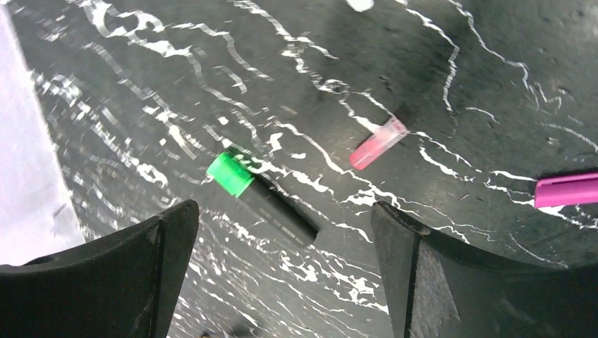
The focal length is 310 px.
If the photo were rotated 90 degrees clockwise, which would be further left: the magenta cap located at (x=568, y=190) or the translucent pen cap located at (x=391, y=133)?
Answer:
the magenta cap
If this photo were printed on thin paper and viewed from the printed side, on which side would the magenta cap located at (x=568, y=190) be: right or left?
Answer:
right
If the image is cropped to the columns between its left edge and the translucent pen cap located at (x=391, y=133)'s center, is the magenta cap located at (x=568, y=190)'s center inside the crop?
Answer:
no
